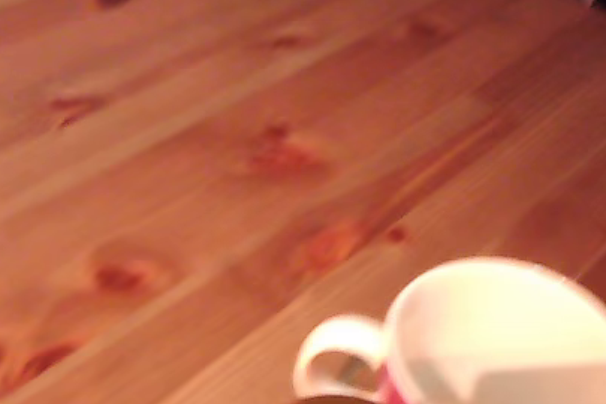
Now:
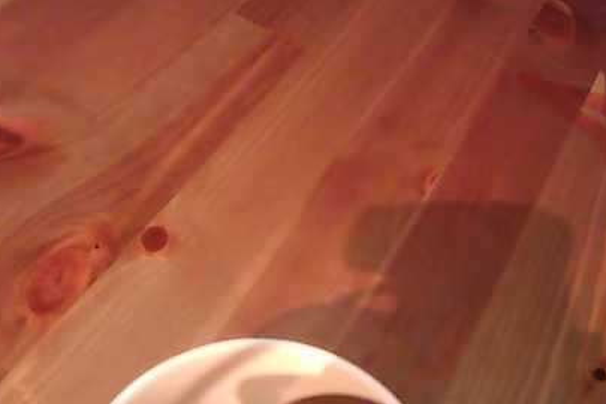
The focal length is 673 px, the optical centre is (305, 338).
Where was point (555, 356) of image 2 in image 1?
out of view
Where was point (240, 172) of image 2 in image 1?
[463, 200]
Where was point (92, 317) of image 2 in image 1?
[349, 277]
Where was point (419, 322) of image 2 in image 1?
hidden
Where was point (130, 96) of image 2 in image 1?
[386, 139]
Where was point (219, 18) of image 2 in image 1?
[455, 95]
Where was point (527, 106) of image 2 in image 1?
out of view
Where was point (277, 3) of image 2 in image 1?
[501, 90]
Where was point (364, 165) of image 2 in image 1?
[563, 209]
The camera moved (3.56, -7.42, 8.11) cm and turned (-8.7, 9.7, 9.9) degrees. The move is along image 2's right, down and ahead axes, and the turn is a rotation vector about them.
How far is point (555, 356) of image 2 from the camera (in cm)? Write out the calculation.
In image 1: out of view, so can't triangulate
Estimated depth ~ 27.7 cm
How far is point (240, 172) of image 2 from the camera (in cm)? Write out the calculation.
In image 1: (463, 200)
Lens distortion: small
Corrected for the turn = (463, 200) rotated by (8.7, -9.7, -9.9) degrees = (316, 78)
Parallax in y = 78 - 172 = -94 px
Pixels from centre = 78 - 338 = -260 px
Depth = (focal length * move down - pixels from centre * move ahead) / parallax = (673 * (-7.42) - (-260) * 8.11) / (-94) = (-4993.66 - (-2108.6)) / (-94) = -2885.06 / (-94) = 30.7 cm
